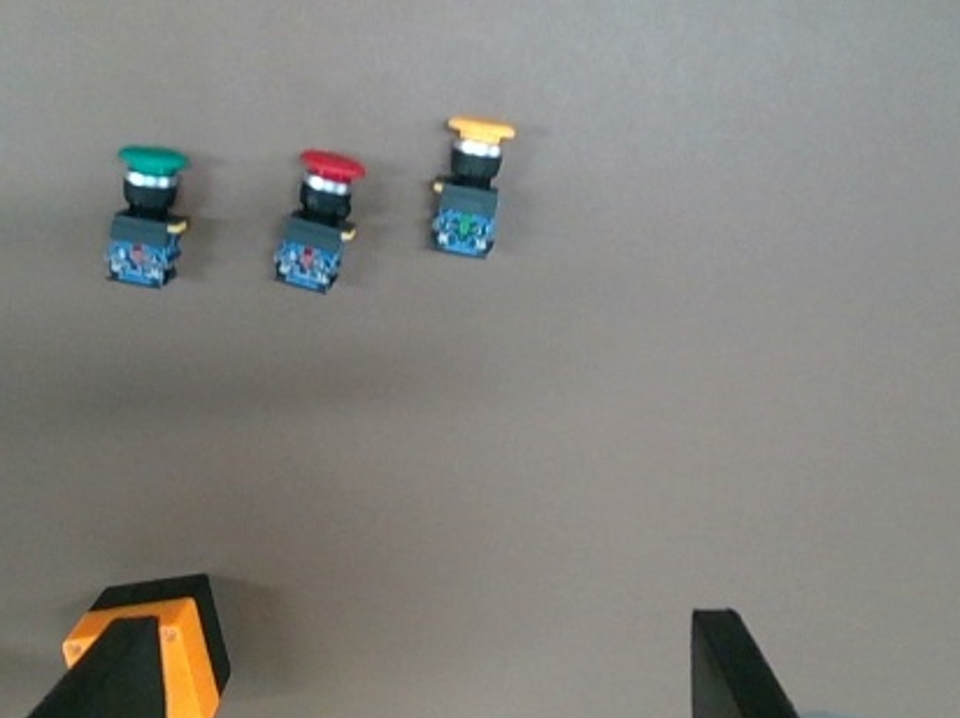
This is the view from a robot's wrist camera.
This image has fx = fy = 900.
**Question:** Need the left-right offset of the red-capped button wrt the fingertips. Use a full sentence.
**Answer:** The off-center distance of the red-capped button from the gripper centerline is 78 mm left.

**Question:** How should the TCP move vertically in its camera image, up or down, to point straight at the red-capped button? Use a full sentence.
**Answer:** In the camera picture, the jaws need to travel toward the red-capped button by going up.

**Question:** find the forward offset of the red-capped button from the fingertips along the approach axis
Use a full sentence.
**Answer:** Projected onto the approach axis, the distance from the fingertips to the red-capped button comes to 359 mm.

